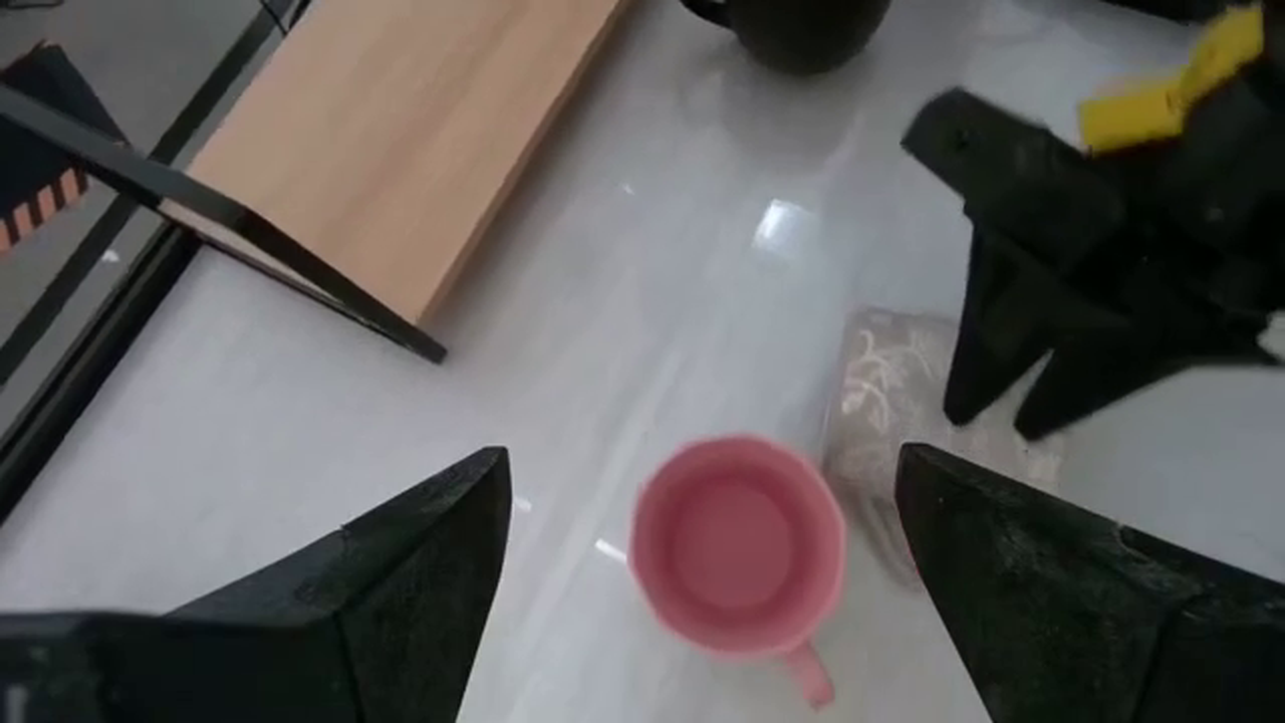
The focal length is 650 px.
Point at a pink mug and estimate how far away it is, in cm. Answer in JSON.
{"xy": [737, 549], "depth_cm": 30.9}
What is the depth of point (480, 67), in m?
0.405
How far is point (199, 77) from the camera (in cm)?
160.0
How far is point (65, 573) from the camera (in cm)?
39.0
